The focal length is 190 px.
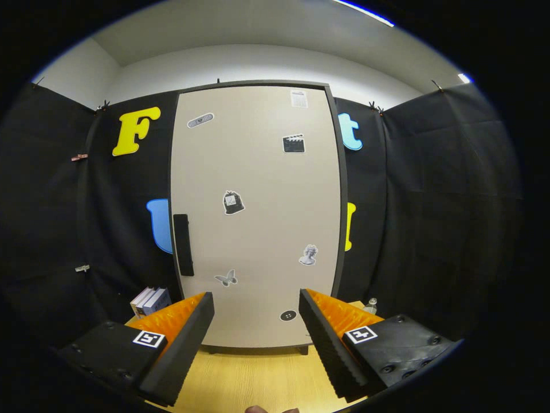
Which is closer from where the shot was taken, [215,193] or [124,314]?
[215,193]

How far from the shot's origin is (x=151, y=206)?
0.740 meters

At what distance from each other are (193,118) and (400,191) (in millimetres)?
1069

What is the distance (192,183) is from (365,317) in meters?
0.390

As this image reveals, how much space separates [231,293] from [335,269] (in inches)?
9.76

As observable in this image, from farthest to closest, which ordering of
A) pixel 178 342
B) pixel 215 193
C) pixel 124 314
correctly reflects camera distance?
pixel 124 314
pixel 215 193
pixel 178 342

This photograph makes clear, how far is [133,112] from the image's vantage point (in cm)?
74.2

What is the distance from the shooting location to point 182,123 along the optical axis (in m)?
0.363

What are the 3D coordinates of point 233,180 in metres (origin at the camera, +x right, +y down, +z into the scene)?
(-0.084, -0.062, 0.373)

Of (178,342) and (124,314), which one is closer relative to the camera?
(178,342)

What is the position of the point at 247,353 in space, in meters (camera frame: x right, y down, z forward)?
(-0.075, 0.595, 0.463)

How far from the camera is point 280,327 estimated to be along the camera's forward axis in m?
0.395

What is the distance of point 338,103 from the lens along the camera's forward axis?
94.5cm

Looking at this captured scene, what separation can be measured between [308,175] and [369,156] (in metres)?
0.819

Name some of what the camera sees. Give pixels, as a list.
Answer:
- wooden table [250, 381]

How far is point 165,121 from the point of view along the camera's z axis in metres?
0.796

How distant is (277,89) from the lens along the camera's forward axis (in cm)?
37.0

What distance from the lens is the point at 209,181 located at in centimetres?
37.1
